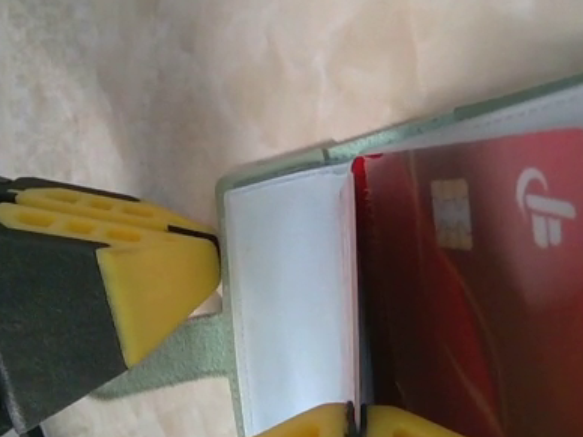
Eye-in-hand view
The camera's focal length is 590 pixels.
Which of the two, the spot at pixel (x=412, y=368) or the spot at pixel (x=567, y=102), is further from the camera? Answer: spot at pixel (x=412, y=368)
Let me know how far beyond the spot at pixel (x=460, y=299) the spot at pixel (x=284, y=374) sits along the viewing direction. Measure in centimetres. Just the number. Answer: 6.4
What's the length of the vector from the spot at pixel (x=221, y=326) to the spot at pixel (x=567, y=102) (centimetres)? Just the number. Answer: 14.3
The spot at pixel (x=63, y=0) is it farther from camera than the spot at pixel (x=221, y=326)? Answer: Yep.
